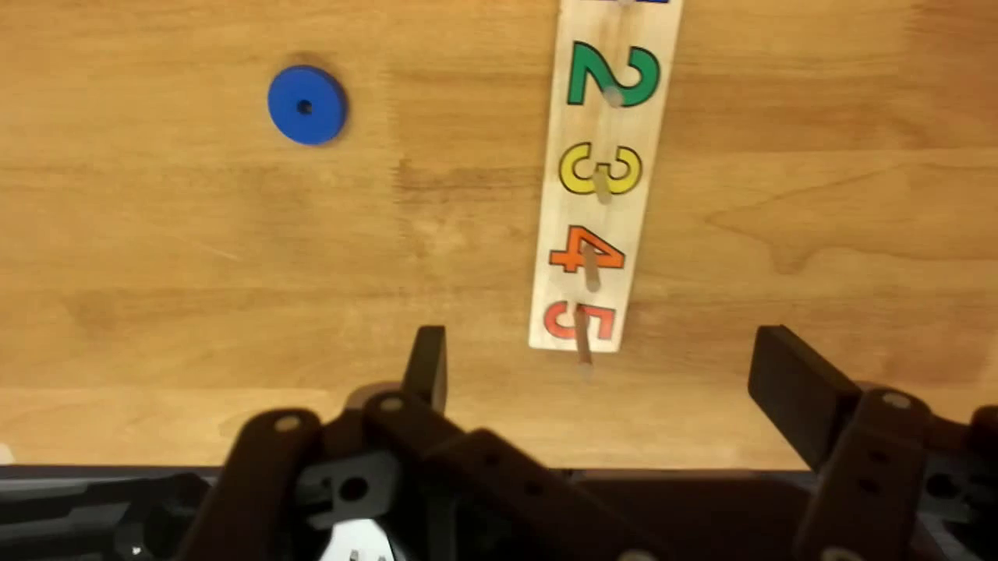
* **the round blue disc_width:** 0.04 m
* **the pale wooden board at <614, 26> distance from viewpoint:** 0.26 m
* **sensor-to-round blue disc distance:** 0.28 m
